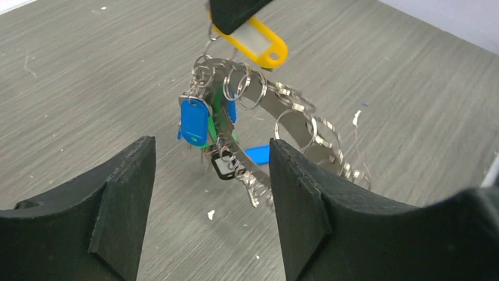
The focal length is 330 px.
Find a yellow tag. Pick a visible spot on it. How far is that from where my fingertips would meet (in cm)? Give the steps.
Where the fingertips would meet: at (211, 146), depth: about 14.9 cm
Yellow tag: at (254, 38), depth: about 17.3 cm
Forward = object depth - fingertip depth = 17.3 - 14.9 = 2.4 cm
Right of the fingertips: about 2.2 cm
Down from the fingertips: about -5.4 cm
Total distance = sqrt(forward^2 + right^2 + down^2) = sqrt(2.4^2 + 2.2^2 + (-5.4)^2) = 6.3 cm
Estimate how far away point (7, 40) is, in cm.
51.9
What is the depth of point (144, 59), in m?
0.498
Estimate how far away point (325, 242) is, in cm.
7.3
